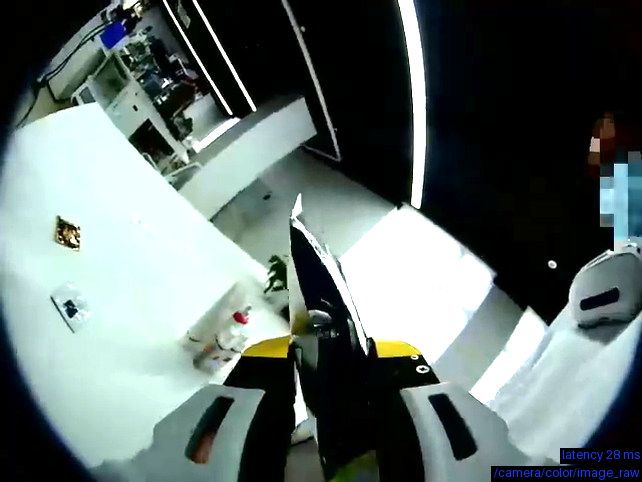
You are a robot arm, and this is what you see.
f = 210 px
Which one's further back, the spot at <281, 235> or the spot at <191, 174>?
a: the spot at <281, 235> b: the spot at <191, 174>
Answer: a: the spot at <281, 235>
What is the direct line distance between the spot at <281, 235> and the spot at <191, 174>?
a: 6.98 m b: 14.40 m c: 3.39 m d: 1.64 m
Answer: d: 1.64 m
